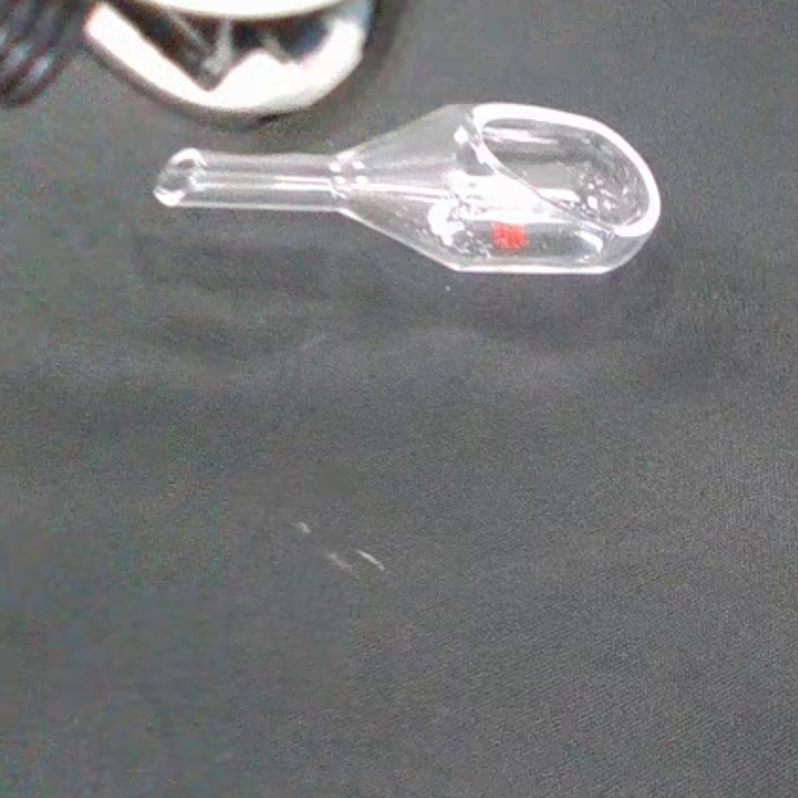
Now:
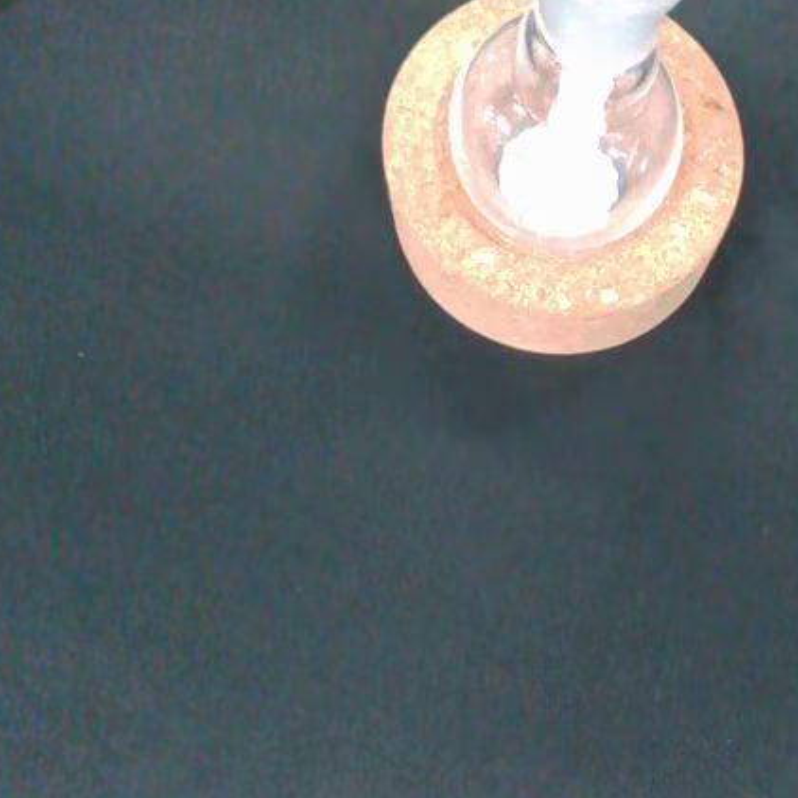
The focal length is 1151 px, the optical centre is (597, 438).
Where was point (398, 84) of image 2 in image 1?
out of view
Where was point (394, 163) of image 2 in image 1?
out of view
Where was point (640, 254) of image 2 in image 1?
out of view
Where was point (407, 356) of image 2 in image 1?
out of view
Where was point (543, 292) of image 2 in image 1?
out of view
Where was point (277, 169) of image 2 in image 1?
out of view
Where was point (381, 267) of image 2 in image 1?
out of view
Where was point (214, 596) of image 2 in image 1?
out of view
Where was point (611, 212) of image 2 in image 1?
out of view
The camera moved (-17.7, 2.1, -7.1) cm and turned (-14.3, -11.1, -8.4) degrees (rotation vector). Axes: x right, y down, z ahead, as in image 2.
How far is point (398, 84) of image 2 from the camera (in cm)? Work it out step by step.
In image 1: out of view, so can't triangulate
Depth by eye ≈ 25.0 cm
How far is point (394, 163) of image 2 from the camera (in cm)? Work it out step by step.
In image 1: out of view, so can't triangulate
Depth by eye ≈ 24.6 cm
